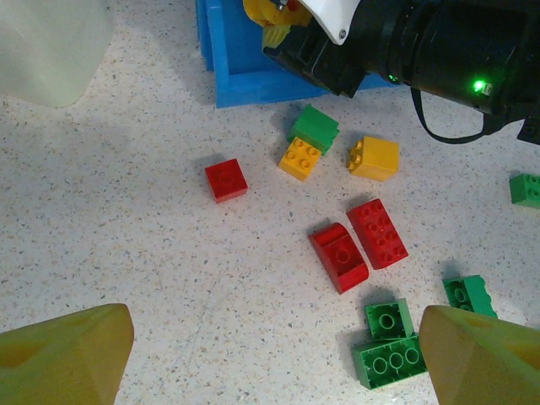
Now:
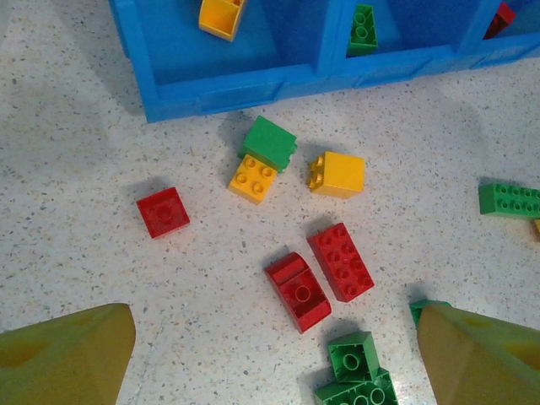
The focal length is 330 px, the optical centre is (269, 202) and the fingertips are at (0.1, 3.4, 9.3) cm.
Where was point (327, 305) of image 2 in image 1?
[365, 268]
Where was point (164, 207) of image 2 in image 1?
[227, 175]
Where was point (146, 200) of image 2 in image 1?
[213, 168]
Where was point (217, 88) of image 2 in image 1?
[275, 79]
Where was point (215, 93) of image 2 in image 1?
[273, 83]
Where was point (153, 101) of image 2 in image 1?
[225, 86]
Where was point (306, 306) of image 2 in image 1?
[346, 266]
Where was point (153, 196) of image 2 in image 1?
[218, 165]
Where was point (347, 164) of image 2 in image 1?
[383, 148]
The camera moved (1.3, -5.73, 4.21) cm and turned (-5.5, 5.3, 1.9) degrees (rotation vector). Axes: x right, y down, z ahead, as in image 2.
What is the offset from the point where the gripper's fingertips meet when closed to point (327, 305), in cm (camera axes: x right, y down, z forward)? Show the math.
In image 1: (365, 268)
Lens distortion: small
With the camera's turn undone = (365, 268) rotated by (5.5, -5.3, -1.9) degrees = (333, 232)
Parallax in y = 232 - 305 = -73 px
Pixels from centre = 232 - 202 = 30 px
Depth = (focal length × move down - pixels from centre × move ahead) / parallax = (330 × (-5.73) - 30 × 4.21) / (-73) = (-1890.9 - 126.3) / (-73) = -2017.2 / (-73) = 27.6 cm
Right of the camera = (x - centre x) × depth / focal length = (327 - 269) × 27.6 / 330 = 4.9 cm
Down from the camera = (y - centre y) × depth / focal length = (305 - 202) × 27.6 / 330 = 8.6 cm
Offset = (right, down, depth) - fingertips = (4.9, 8.6, 27.6) - (0.1, 3.4, 9.3) = (4.8, 5.2, 18.3) cm
Between the fingers? no
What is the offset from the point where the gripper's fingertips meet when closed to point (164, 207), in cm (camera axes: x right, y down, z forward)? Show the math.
In image 1: (227, 175)
Lens distortion: small
With the camera's turn undone = (227, 175) rotated by (5.5, -5.3, -1.9) degrees = (193, 144)
Parallax in y = 144 - 207 = -63 px
Pixels from centre = 144 - 202 = -58 px
Depth = (focal length × move down - pixels from centre × move ahead) / parallax = (330 × (-5.73) - (-58) × 4.21) / (-63) = (-1890.9 - (-244.18)) / (-63) = -1646.72 / (-63) = 26.1 cm
Right of the camera = (x - centre x) × depth / focal length = (164 - 269) × 26.1 / 330 = -8.3 cm
Down from the camera = (y - centre y) × depth / focal length = (207 - 202) × 26.1 / 330 = 0.4 cm
Offset = (right, down, depth) - fingertips = (-8.3, 0.4, 26.1) - (0.1, 3.4, 9.3) = (-8.4, -3.0, 16.8) cm
Between the fingers? no
